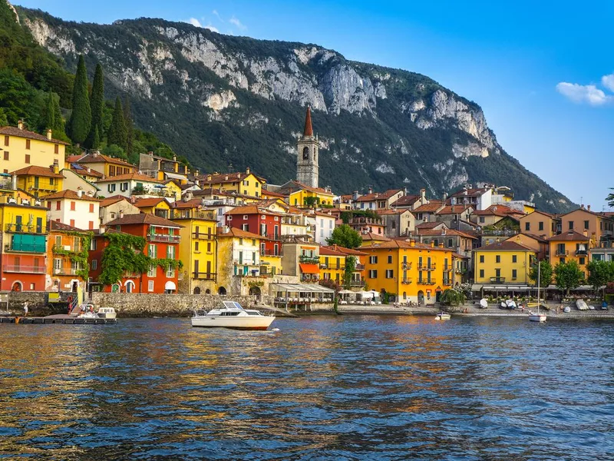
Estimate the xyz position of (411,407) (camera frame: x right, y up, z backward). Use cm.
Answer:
(306, -517, -2536)

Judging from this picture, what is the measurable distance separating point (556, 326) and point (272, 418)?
180ft

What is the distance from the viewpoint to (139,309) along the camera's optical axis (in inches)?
2854

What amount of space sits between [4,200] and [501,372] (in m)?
51.5

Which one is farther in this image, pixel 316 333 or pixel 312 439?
pixel 316 333

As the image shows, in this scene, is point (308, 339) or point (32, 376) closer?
point (32, 376)

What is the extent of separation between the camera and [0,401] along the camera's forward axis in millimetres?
24547

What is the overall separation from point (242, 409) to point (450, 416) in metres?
5.85

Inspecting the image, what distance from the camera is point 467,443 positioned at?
68.4 ft

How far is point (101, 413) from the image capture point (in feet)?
76.7

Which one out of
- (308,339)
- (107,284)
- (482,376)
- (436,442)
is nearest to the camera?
(436,442)

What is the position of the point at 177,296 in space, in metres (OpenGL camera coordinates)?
(-11.35, -5.76, -76.19)

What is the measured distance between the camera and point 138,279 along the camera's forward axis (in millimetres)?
79375

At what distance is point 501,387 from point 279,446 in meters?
12.6

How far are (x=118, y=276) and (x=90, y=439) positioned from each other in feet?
189

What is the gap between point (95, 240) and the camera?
3063 inches

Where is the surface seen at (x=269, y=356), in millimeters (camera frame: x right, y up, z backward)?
(-1709, -5678, -39031)

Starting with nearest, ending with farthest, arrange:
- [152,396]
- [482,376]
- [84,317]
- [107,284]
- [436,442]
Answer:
[436,442]
[152,396]
[482,376]
[84,317]
[107,284]

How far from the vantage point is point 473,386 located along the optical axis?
3016 centimetres

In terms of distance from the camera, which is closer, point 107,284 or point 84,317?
point 84,317

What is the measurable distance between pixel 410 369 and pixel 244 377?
750 cm

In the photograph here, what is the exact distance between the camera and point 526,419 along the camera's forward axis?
24.2 m

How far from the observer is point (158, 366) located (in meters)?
33.8
